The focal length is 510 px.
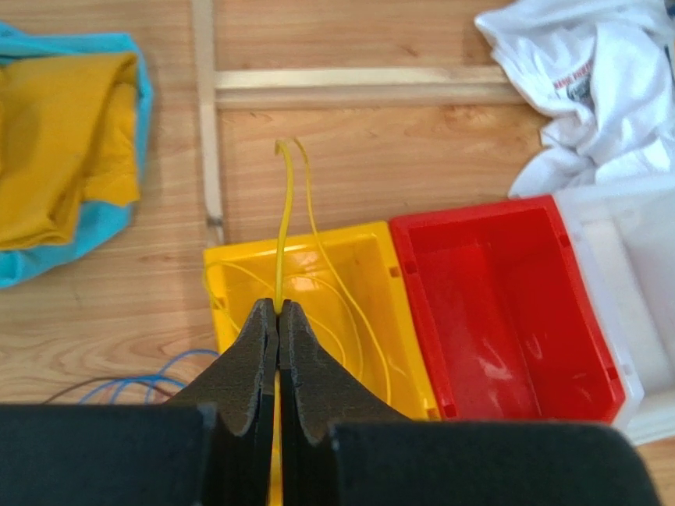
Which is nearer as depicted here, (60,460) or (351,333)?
(60,460)

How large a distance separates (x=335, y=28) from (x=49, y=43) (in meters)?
0.239

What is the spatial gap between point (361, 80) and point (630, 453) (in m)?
0.391

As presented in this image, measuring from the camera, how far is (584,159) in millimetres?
446

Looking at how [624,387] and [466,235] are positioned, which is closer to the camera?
[624,387]

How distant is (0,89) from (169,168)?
0.428ft

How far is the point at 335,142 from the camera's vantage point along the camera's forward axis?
42.7cm

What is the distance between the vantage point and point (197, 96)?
41.0 cm

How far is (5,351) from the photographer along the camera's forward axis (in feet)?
1.092

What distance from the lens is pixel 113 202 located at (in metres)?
0.327

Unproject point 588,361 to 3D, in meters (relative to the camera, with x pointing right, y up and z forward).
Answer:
(0.161, -0.070, 0.346)

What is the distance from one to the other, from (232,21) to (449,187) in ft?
0.780

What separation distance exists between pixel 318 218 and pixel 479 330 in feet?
0.502

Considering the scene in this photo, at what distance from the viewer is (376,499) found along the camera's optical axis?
3.0 cm

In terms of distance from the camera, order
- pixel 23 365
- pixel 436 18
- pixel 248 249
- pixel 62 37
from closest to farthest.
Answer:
pixel 248 249
pixel 23 365
pixel 62 37
pixel 436 18

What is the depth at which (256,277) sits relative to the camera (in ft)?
1.162

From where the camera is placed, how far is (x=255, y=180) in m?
0.404

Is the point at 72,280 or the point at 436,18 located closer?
the point at 72,280

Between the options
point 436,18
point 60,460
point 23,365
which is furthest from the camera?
point 436,18

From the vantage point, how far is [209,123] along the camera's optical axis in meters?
0.381

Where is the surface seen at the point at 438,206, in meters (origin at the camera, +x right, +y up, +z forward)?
(0.082, 0.039, 0.432)

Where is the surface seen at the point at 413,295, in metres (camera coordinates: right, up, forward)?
(0.046, -0.027, 0.321)

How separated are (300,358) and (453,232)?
0.289 metres
